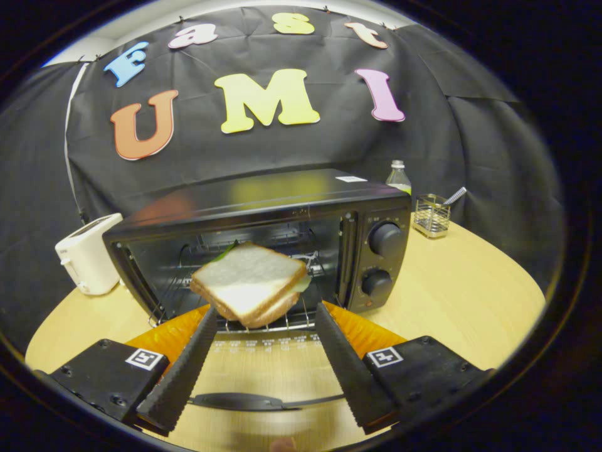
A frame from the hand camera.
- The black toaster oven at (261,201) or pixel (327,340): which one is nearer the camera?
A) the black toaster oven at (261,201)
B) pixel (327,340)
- B)
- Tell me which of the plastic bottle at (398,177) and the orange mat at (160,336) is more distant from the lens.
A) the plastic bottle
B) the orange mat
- A)
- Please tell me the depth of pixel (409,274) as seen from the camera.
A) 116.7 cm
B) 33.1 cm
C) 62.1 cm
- B)
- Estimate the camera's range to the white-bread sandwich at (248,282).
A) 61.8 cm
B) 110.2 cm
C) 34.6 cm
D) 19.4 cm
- D)
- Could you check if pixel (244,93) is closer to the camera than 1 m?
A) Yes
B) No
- A)
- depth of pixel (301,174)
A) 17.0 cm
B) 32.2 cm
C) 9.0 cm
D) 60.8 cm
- B)
